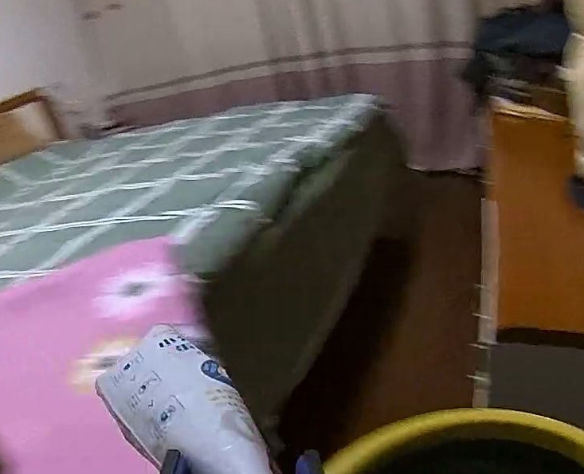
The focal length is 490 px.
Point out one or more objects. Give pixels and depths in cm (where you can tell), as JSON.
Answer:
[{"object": "table", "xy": [54, 334], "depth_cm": 36.4}, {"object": "yellow-rimmed bin", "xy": [508, 438], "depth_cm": 27.5}, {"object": "white squeeze tube", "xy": [183, 418]}]

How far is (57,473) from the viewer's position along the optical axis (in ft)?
0.756

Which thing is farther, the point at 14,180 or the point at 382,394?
the point at 14,180

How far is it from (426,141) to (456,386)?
1.816 meters

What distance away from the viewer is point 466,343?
1442 mm

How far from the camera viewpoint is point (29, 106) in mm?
2724

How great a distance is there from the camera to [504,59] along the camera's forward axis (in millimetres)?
1818

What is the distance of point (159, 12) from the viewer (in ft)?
9.929

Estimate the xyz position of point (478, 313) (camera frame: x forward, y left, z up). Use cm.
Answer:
(156.9, -63.6, -23.4)

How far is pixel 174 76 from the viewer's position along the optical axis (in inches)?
125.88

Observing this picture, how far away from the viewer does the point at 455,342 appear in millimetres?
1453

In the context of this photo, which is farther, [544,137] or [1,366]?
[544,137]

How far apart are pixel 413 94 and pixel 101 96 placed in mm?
2207

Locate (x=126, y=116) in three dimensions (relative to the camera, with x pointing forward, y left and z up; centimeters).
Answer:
(342.8, 118.6, 93.3)

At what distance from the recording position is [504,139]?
1316mm

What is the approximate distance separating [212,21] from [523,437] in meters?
3.162

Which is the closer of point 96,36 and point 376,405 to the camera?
point 376,405

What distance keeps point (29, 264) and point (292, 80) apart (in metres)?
2.240
